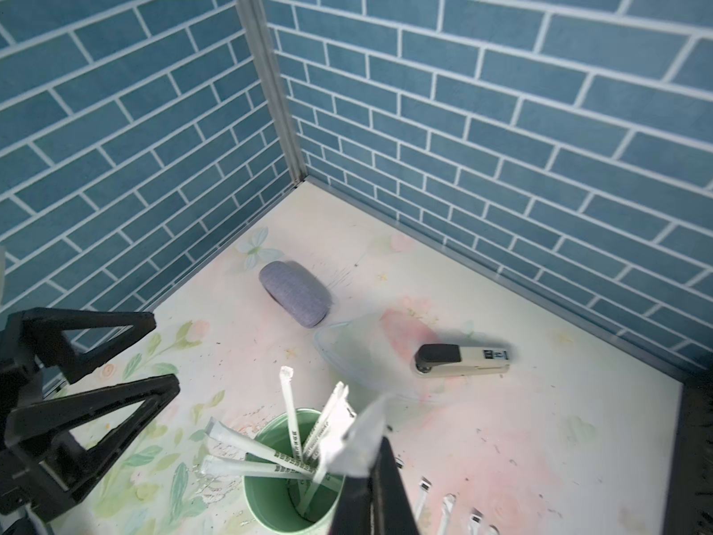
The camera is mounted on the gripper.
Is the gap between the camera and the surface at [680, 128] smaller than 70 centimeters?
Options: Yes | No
Yes
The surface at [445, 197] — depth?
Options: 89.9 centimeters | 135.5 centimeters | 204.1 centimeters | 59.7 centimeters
59.7 centimeters
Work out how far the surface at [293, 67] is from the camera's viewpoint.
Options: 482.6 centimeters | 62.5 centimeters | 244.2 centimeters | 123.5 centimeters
62.5 centimeters
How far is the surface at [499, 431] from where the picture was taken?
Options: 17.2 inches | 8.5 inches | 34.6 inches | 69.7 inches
17.2 inches
